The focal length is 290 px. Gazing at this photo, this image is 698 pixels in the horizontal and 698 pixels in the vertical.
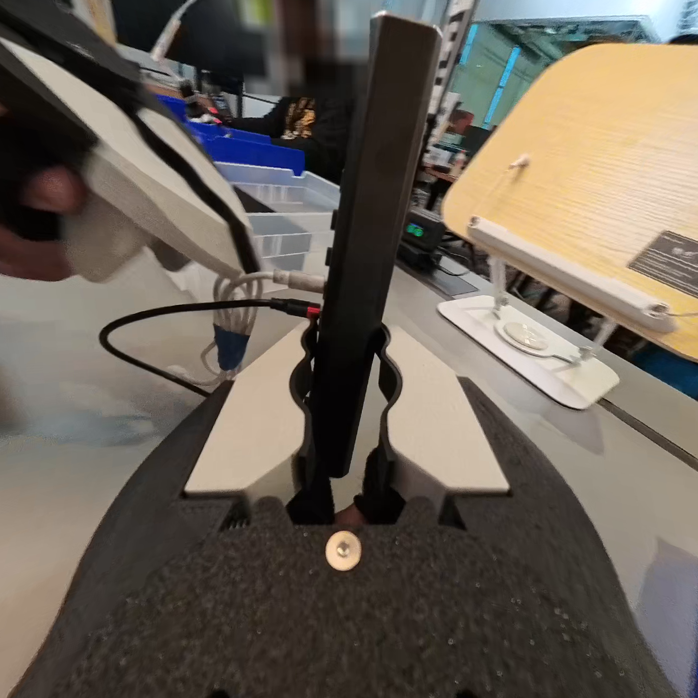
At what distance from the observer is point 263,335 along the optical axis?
310mm

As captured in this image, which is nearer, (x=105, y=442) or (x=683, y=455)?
(x=105, y=442)

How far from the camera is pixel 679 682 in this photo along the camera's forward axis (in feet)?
0.521

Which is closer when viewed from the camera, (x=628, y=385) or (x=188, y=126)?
(x=628, y=385)

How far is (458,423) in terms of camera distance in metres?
0.078

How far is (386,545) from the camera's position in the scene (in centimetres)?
5.0

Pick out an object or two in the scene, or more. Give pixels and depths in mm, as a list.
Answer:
- upright hub (377, 189): 99 mm

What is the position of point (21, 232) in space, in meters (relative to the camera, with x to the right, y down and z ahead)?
(-0.127, -0.045, 0.114)

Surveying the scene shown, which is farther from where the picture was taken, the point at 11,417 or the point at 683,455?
the point at 683,455

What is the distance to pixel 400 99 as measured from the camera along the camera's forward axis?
0.091m

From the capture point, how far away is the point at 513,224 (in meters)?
0.333

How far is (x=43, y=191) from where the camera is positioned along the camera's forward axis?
0.101m

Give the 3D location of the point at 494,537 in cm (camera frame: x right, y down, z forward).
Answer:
(2.7, 3.5, 5.5)

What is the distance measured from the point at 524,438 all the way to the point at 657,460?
35.5 cm

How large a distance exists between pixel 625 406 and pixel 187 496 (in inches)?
18.63

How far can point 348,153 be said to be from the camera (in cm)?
10.0

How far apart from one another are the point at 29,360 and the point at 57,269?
0.414 ft

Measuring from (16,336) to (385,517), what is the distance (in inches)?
12.55
